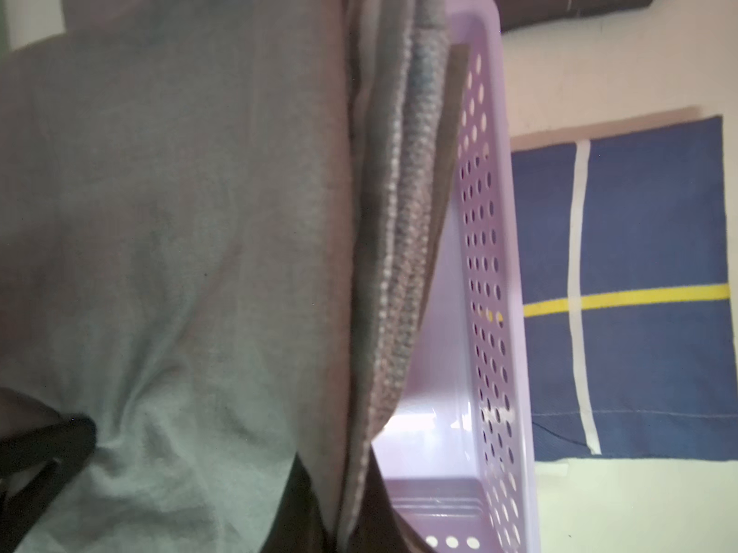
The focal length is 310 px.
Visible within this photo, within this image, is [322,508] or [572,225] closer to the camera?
[322,508]

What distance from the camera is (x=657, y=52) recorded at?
234 mm

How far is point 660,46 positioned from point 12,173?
1.265 feet

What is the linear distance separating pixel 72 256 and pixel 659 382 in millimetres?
344

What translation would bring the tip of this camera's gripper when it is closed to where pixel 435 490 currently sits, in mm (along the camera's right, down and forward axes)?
(61, 114, 166)

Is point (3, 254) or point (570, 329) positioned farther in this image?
point (570, 329)

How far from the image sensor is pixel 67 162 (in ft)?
0.382

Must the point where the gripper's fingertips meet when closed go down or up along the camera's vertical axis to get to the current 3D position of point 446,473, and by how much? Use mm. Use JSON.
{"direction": "down", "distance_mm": 100}

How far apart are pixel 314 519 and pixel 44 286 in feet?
0.473

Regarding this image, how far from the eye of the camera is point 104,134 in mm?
113

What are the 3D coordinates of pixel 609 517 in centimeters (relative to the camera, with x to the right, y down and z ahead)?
(18.3, 17.2, 25.3)

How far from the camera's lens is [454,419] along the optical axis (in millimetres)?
257

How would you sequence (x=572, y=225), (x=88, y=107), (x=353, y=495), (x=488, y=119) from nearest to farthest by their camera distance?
1. (x=353, y=495)
2. (x=88, y=107)
3. (x=488, y=119)
4. (x=572, y=225)

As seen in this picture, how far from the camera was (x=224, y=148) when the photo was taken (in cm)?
10.4

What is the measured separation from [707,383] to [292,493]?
0.923ft

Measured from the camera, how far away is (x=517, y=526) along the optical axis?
181 mm

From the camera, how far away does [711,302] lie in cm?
21.5

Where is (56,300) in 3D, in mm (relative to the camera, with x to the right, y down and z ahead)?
(-133, 9, 121)

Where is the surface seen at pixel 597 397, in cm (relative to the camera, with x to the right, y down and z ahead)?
(16.1, 8.0, 23.4)

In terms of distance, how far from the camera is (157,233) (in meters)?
0.116

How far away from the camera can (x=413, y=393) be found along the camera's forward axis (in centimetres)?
25.8

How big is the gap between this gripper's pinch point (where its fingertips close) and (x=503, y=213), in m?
0.114

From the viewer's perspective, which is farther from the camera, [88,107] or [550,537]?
[550,537]

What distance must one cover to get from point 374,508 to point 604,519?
0.291 m

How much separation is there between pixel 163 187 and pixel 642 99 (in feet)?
1.017

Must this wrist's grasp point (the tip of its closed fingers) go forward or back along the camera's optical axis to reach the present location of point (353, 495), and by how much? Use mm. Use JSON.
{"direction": "back", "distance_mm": 29}

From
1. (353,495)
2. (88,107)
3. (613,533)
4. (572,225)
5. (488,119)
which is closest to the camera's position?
(353,495)
